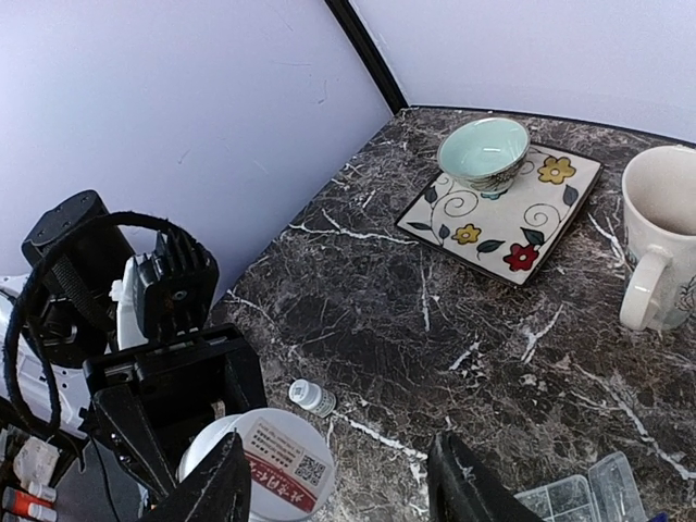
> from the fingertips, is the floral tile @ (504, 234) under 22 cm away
No.
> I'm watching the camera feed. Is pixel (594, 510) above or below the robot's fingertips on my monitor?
Pixel (594, 510) appears below the robot's fingertips in the 2D image.
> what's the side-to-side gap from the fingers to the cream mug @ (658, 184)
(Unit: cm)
Relative to the jaws, the side-to-side position of the cream mug @ (658, 184) is 24.7 cm to the right.
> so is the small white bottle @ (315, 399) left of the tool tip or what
Yes.
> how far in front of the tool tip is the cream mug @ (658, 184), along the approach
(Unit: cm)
The axial distance from the jaws to the cream mug @ (658, 184) is 15.4 cm.
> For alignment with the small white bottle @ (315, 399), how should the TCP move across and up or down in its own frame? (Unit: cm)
In gripper coordinates, pointing the fingers straight at the small white bottle @ (315, 399) calls for a shift of 2.4 cm to the left and 19.6 cm down.
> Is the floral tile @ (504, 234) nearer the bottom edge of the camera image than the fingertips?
No.
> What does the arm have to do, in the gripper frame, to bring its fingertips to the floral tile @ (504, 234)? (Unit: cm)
In gripper coordinates, the offset from the fingertips to the floral tile @ (504, 234) is 18.8 cm to the right, 5.5 cm down and 31.0 cm forward.
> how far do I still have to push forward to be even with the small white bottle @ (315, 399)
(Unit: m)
The gripper's remaining advance to be level with the small white bottle @ (315, 399) is 0.205 m.
